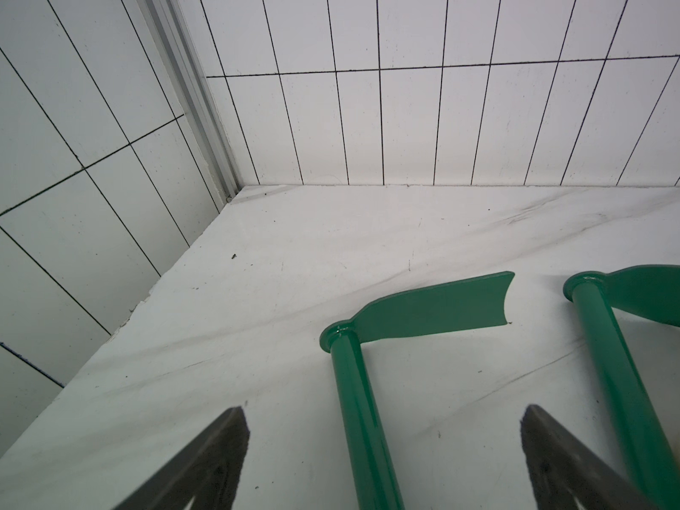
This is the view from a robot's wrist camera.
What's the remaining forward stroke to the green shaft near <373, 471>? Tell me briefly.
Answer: Approximately 2.1 cm.
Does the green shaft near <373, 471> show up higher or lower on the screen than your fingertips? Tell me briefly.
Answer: The green shaft near <373, 471> is lower in the shot.
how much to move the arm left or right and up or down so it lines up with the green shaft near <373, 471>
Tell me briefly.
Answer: About 0.1 cm to the right and 6.9 cm down.
